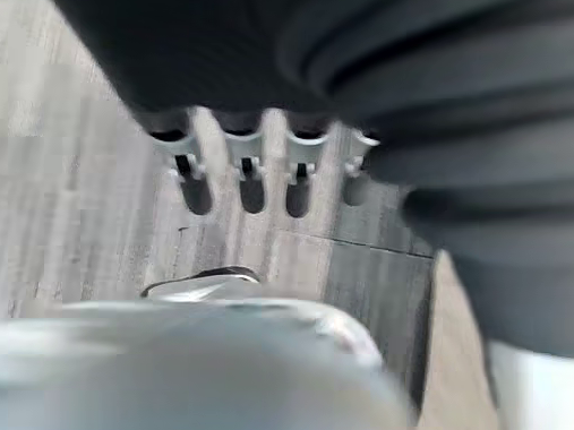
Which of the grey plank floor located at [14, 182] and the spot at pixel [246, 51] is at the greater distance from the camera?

the grey plank floor located at [14, 182]

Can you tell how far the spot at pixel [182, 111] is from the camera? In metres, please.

0.104 m

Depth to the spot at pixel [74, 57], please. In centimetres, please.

53.6 cm

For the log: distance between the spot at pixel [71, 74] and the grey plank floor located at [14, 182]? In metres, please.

0.189 m

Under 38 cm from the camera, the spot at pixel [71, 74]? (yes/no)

no

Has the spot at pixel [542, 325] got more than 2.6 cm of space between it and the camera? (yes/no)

yes

